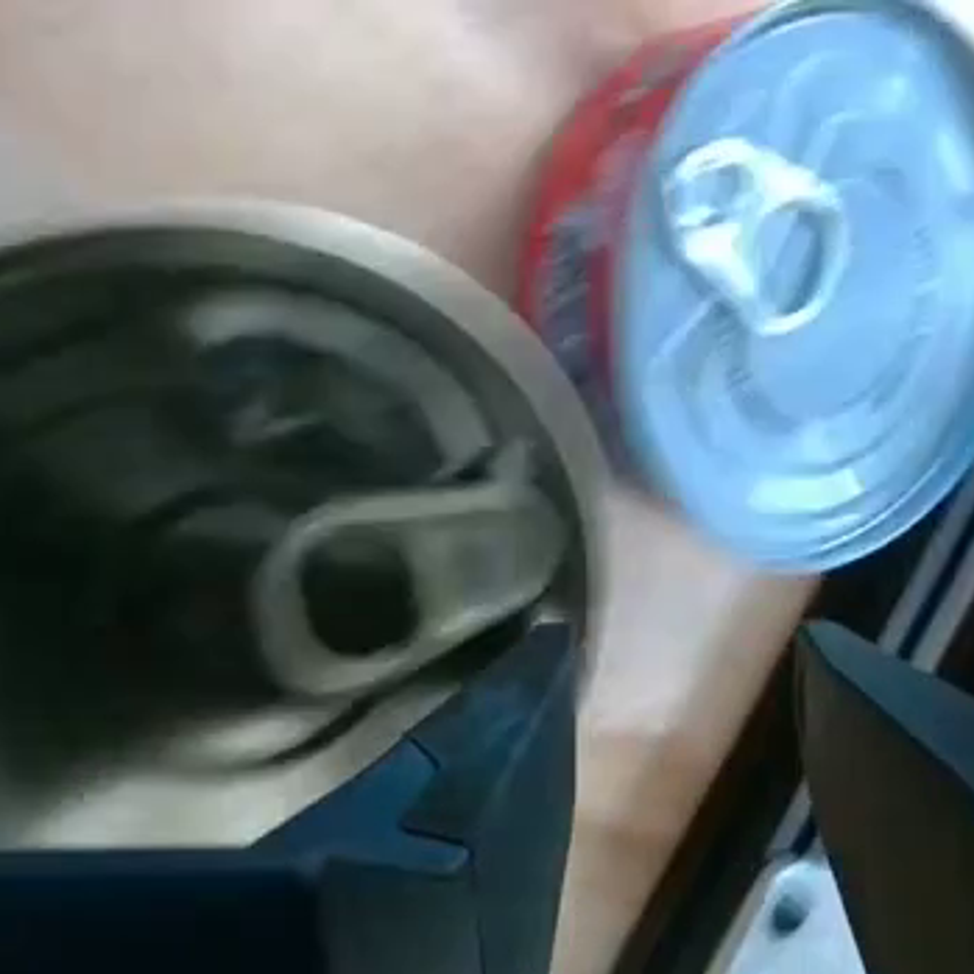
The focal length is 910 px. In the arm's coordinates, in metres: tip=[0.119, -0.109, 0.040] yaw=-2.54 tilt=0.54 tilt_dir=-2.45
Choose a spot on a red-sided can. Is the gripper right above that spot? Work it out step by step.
Red-sided can: at (807, 266)
Where the gripper would land: (566, 565)
Gap right in the picture ≈ 0.035 m
Gap up in the picture ≈ 0.044 m
Picture right, in the arm's axes = (cos(yaw), sin(yaw)) = (cos(-2.54), sin(-2.54)) = (-0.824, -0.566)
Picture up, in the arm's axes = (-sin(yaw), cos(yaw)) = (0.566, -0.824)
Move = gap right × picture right + gap up × picture up = 0.035 × (-0.824, -0.566) + 0.044 × (0.566, -0.824) = (-0.004, -0.056) m
Goal = tip + move = (0.119, -0.109) + (-0.004, -0.056) = (0.115, -0.165) m
Distance to move = √((-0.004)² + (-0.056)²) = 0.056 m
Lined up (within 0.02 m)? 0.056 ≥ 0.02, so no
